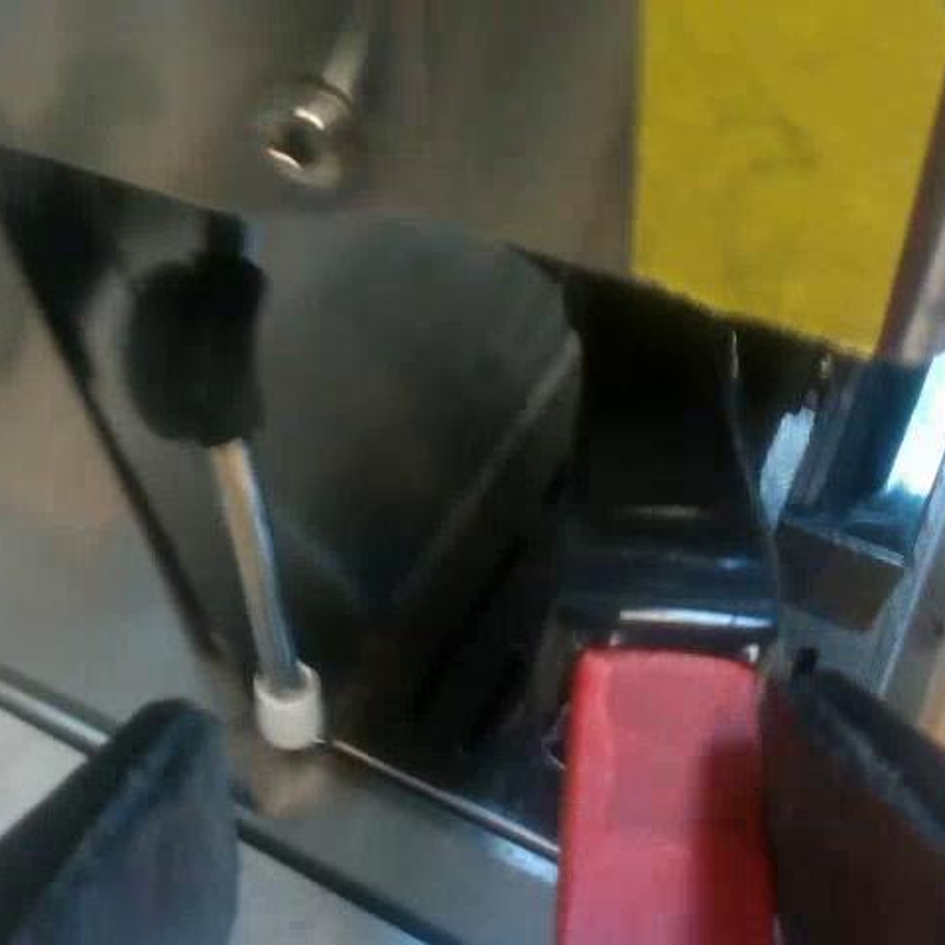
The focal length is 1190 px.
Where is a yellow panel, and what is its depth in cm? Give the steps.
Position in the image: (788, 140)
Edge pixels: (638, 163), (917, 175)
Size in pixels = sqrt((917 - 638)**2 + (175 - 163)**2) = 279 px
Actual size ~ 2.5 cm
Distance from the camera = focal length * actual size / size in pixels = 1190 * 2.5 / 279 = 10.7 cm
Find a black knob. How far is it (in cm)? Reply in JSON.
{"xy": [197, 343], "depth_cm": 18.1}
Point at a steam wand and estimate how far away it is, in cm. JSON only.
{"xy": [249, 571], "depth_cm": 23.0}
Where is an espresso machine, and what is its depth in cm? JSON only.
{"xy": [453, 121], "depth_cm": 12.1}
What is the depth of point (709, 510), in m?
0.14
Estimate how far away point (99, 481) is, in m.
0.22
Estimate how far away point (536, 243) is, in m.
0.13
